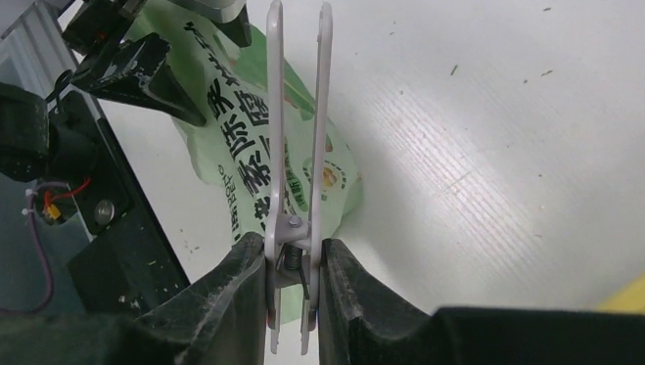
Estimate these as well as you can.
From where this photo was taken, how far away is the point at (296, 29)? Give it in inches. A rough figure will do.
roughly 18 in
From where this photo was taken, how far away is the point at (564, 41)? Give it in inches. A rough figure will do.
roughly 15 in
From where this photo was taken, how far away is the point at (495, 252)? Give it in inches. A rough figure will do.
roughly 14 in
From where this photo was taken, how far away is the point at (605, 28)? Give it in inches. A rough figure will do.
roughly 15 in
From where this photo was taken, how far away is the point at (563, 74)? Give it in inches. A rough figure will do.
roughly 15 in
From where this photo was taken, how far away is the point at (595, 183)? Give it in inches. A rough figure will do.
roughly 14 in
